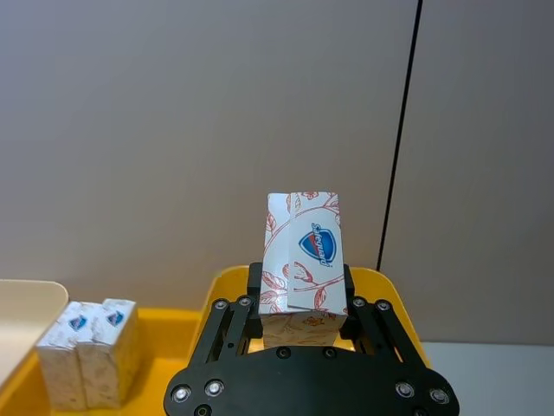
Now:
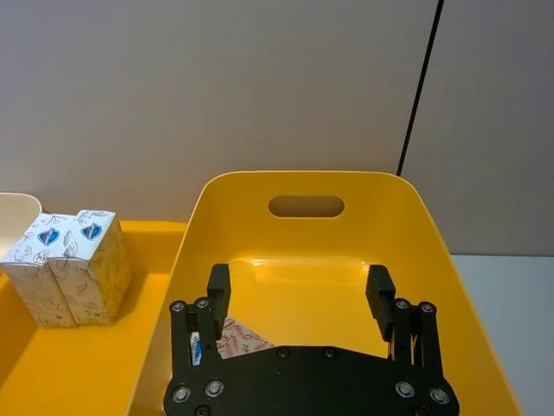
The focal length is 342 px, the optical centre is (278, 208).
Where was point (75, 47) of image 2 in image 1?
[121, 170]
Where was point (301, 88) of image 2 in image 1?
hidden
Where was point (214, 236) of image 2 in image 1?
hidden
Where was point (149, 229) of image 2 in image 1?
[162, 316]
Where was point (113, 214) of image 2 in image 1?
[134, 303]
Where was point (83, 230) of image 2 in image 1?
[108, 318]
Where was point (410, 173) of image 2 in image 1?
[388, 270]
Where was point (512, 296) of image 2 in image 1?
[489, 384]
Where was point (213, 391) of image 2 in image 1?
on the gripper
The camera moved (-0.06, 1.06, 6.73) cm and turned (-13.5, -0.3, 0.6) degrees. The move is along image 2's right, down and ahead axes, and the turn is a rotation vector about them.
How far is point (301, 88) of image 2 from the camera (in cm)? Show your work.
Same point in image 1: hidden, so can't triangulate
Estimated depth ~ 29.1 cm
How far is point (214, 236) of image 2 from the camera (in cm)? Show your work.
Same point in image 1: hidden, so can't triangulate
Estimated depth ~ 34.9 cm
